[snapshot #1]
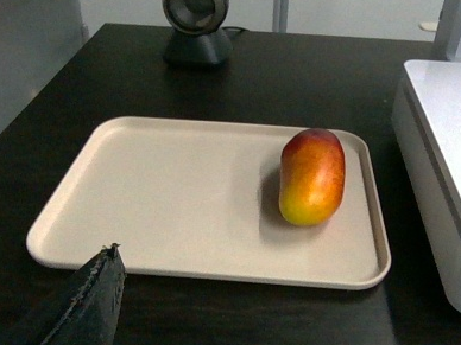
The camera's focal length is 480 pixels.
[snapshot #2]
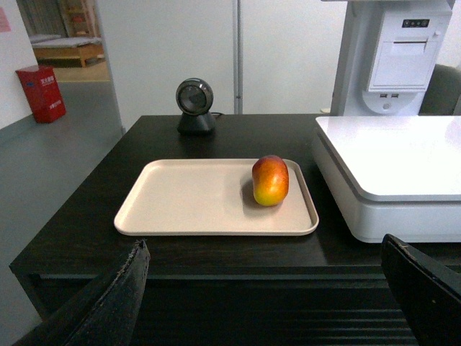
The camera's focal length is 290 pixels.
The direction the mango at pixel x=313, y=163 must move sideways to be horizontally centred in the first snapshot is left.
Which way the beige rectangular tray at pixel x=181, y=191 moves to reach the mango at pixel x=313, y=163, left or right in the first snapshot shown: right.
